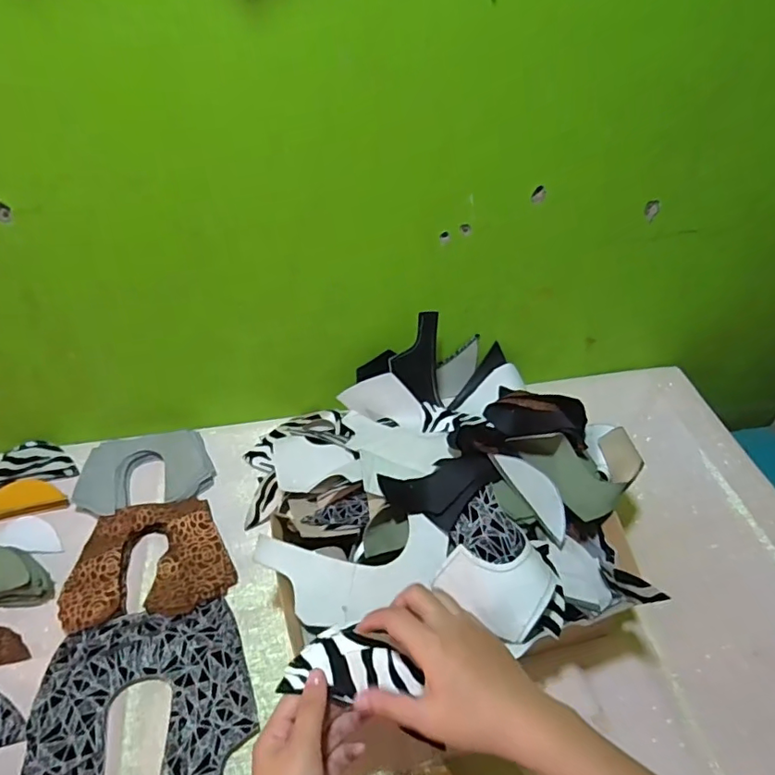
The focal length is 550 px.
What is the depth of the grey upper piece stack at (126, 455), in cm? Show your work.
Edges: (72, 495), (213, 466)
Real span ≈ 18.7 cm
Span in the image = √((213 − 72)² + (495 − 466)²) = 144 px
Depth = focal length × real span ÷ span in the image = 550 × 18.7 ÷ 144 = 71.4 cm
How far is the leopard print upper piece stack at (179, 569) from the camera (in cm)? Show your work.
Edges: (58, 600), (236, 569)
Real span ≈ 20.5 cm
Span in the image = √((236 − 58)² + (600 − 569)²) = 181 px
Depth = focal length × real span ÷ span in the image = 550 × 20.5 ÷ 181 = 62.3 cm
